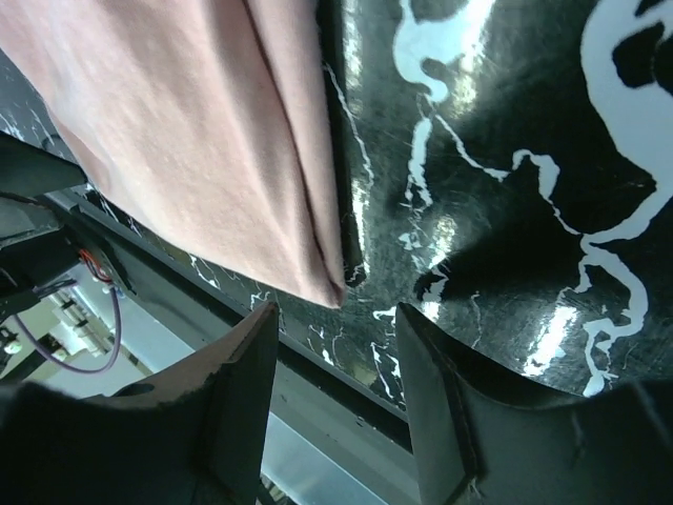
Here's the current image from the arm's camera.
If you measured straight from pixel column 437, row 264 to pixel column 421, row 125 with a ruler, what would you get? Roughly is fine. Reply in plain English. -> That's roughly 5 cm.
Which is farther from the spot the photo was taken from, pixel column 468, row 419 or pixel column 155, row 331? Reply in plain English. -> The farther one is pixel column 155, row 331.
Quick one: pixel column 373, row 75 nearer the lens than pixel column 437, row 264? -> Yes
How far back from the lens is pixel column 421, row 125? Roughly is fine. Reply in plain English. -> About 11 cm.
